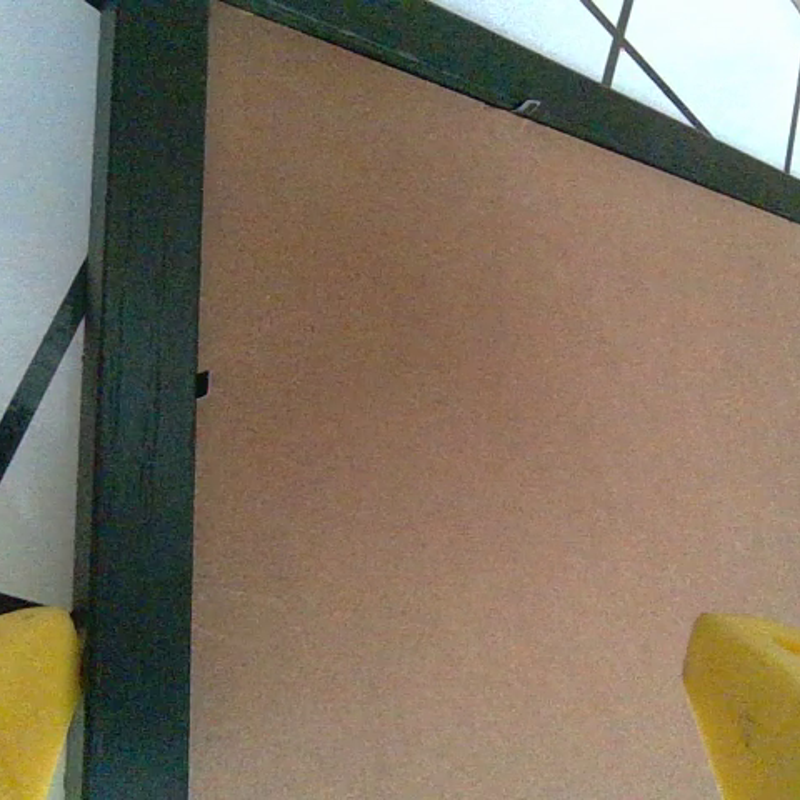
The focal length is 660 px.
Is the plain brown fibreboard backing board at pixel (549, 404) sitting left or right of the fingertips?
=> right
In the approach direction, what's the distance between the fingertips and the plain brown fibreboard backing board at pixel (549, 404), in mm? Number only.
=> 72
